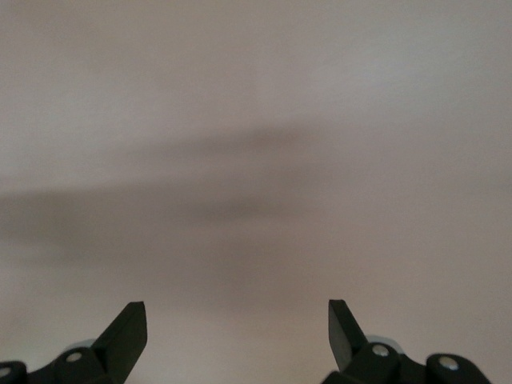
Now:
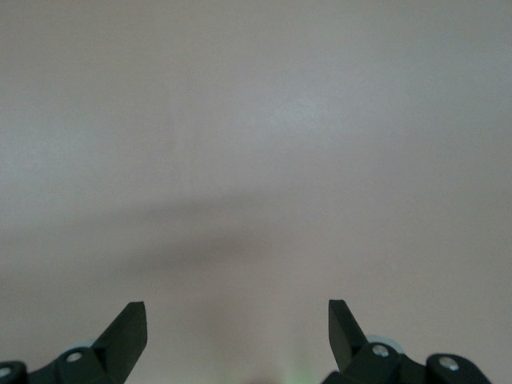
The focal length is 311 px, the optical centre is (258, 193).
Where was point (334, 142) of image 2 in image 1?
[499, 159]
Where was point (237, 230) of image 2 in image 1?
[334, 266]
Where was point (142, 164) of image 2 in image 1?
[216, 174]
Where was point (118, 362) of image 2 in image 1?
on the gripper
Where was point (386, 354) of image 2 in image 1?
on the gripper
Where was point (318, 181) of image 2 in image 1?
[463, 213]
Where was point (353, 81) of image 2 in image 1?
out of view
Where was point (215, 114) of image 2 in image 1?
[318, 111]
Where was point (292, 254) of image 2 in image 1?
[407, 304]
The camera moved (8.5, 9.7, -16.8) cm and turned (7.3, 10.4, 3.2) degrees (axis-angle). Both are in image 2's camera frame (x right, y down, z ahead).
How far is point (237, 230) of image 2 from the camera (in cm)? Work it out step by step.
Same point in image 1: (334, 266)
Lens distortion: small
With the camera's turn undone = (334, 266) rotated by (-7.3, -10.4, -3.2) degrees = (283, 304)
Parallax in y = 304 - 230 = 74 px
Pixels from centre = 304 - 193 = 111 px
Depth = (focal length · move down - pixels from centre · move ahead) / parallax = (311 · 9.7 - 111 · (-16.8)) / 74 = (3016.7 - (-1864.8)) / 74 = 4881.5 / 74 = 66.0 cm
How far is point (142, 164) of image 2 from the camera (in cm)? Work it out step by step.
Same point in image 1: (216, 174)
Lens distortion: small
With the camera's turn undone = (216, 174) rotated by (-7.3, -10.4, -3.2) degrees = (156, 218)
Parallax in y = 218 - 164 = 54 px
Pixels from centre = 218 - 193 = 25 px
Depth = (focal length · move down - pixels from centre · move ahead) / parallax = (311 · 9.7 - 25 · (-16.8)) / 54 = (3016.7 - (-420)) / 54 = 3436.7 / 54 = 63.6 cm
